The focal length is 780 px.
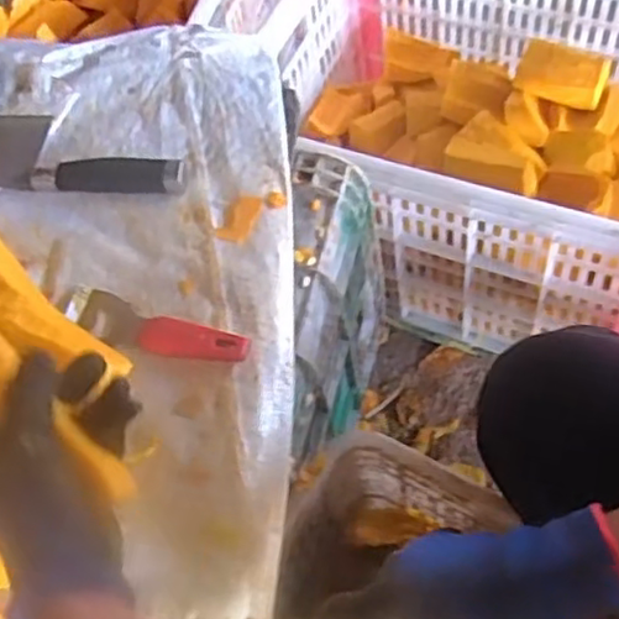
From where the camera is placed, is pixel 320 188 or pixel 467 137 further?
pixel 467 137

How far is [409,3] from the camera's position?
106.7 centimetres

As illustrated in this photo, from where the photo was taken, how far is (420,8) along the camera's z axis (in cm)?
106.7

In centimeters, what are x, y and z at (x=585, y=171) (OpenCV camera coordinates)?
(32.4, -16.1, 91.9)

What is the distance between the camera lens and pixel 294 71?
3.351ft

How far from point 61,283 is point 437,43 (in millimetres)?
682

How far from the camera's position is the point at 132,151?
0.714 metres

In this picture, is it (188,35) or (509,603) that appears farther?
(188,35)

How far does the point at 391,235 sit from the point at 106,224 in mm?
330

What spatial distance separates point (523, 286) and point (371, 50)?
46.2 centimetres

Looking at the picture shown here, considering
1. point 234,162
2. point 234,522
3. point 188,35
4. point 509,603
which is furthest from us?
point 188,35

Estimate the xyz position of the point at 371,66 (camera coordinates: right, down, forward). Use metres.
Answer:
(0.089, -0.344, 1.138)

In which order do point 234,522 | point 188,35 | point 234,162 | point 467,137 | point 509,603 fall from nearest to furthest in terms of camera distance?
point 509,603
point 234,522
point 234,162
point 188,35
point 467,137

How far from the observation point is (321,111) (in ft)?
3.409

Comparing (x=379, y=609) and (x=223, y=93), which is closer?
(x=379, y=609)

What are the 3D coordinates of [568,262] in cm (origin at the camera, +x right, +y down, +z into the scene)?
(26.0, -4.6, 77.9)

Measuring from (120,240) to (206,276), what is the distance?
0.086 metres

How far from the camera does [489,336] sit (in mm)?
956

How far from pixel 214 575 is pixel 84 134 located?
0.434m

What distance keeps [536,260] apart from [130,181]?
0.407 meters

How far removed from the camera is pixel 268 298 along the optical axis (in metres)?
0.628

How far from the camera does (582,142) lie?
0.934 m

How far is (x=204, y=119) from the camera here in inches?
28.75
